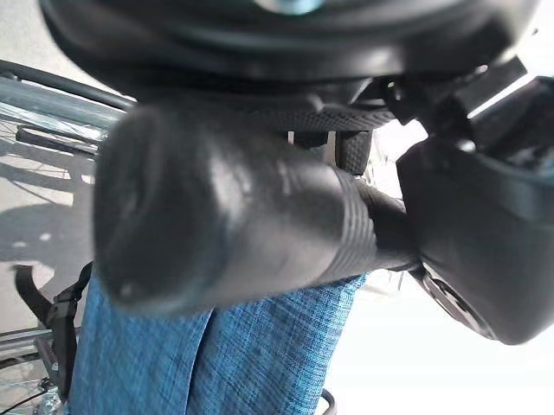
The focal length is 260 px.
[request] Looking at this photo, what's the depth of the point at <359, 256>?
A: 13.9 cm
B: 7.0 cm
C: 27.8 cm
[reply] B
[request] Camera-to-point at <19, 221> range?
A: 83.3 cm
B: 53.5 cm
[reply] B
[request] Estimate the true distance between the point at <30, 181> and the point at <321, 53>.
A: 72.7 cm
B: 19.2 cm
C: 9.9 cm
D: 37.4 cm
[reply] A
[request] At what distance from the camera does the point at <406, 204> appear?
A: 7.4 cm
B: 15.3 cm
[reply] A
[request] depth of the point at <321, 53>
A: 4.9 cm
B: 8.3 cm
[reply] A
